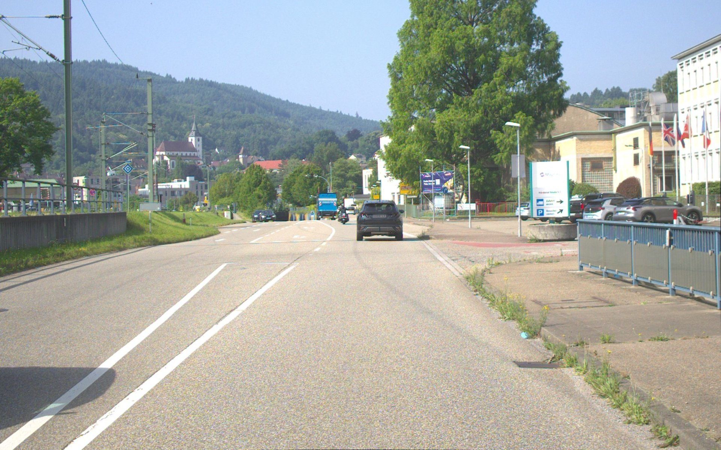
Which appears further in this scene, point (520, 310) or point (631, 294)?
point (631, 294)

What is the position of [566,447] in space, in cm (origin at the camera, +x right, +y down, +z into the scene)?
(136, 147, 839)

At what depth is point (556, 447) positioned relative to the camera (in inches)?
329

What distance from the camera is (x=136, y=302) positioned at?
20350 mm

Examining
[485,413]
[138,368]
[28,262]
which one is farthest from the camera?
[28,262]

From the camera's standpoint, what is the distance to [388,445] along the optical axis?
842 centimetres

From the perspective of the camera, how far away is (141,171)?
256ft

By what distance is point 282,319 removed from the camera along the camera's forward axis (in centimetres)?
1755

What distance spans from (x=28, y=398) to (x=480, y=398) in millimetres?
3668

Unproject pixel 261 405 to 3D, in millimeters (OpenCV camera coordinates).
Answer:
(-756, 1439, 10044)

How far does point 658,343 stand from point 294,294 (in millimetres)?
9981

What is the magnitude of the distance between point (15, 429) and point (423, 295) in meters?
13.7

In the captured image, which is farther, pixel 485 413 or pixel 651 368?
pixel 651 368

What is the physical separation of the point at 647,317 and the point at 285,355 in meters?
5.21

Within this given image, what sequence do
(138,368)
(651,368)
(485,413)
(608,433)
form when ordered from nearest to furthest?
1. (608,433)
2. (485,413)
3. (651,368)
4. (138,368)

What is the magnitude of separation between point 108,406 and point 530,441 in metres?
3.32

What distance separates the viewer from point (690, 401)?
9503 mm

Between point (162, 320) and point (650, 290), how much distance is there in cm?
778

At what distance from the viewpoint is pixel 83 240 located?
42.3 meters

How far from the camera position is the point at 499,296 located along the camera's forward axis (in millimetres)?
20576

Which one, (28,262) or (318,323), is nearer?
(318,323)

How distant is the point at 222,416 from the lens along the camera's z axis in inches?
373

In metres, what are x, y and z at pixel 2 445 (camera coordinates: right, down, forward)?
(-2.29, 1.44, 8.29)
